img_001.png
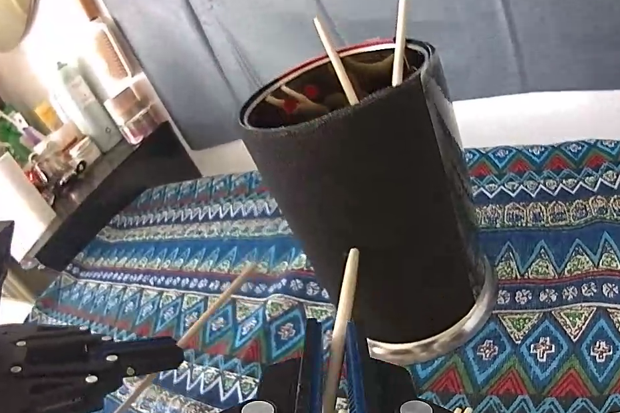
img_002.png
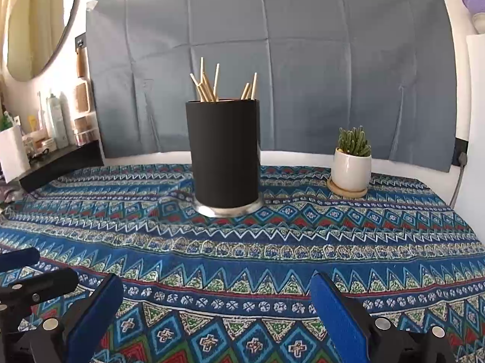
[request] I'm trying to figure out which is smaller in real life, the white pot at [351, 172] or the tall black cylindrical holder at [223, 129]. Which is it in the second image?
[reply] the white pot
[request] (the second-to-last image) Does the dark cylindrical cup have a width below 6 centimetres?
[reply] nope
